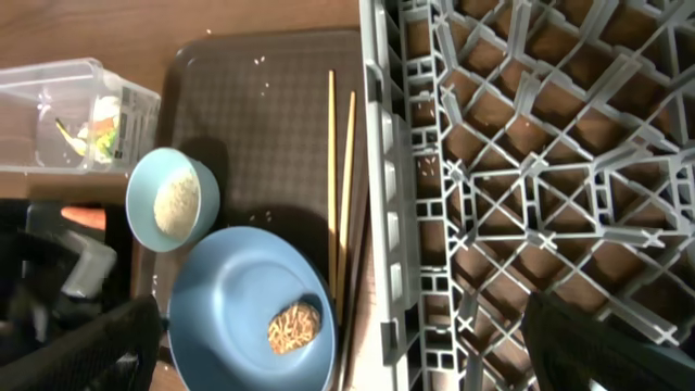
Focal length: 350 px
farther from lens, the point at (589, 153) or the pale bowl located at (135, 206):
the pale bowl located at (135, 206)
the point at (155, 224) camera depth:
0.445 meters
